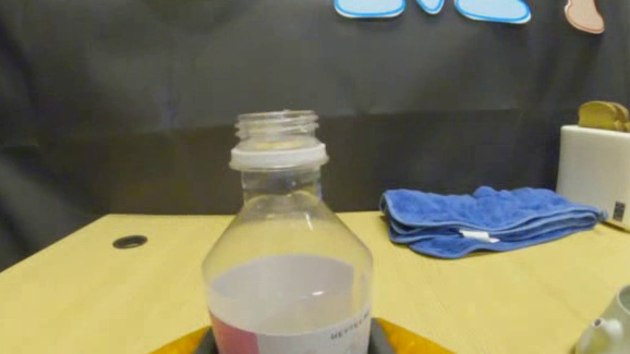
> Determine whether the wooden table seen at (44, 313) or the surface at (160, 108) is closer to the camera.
the wooden table seen at (44, 313)
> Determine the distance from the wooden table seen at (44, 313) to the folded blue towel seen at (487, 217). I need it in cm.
60.5 centimetres
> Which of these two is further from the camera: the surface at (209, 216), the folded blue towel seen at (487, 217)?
the surface at (209, 216)
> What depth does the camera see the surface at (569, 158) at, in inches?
21.1 inches
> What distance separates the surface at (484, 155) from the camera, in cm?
57.4 centimetres
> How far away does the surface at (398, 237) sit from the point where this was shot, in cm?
47.2 centimetres
